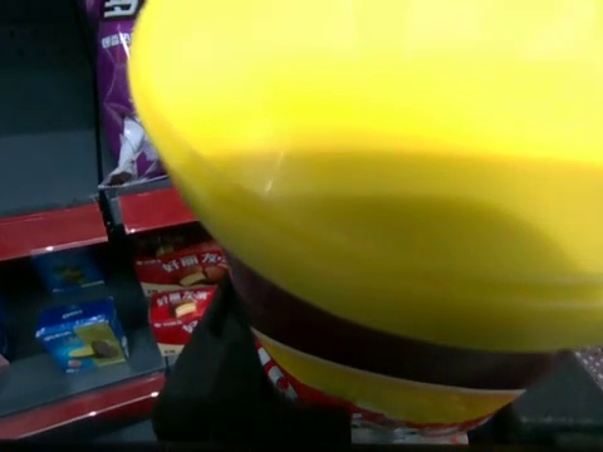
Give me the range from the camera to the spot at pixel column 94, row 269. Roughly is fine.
0.78 metres
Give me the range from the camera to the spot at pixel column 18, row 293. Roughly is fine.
0.78 metres
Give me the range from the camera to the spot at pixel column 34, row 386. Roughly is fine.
0.70 metres
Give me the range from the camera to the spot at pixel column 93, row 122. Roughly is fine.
0.51 metres
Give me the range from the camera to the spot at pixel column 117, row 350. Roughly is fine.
0.71 metres
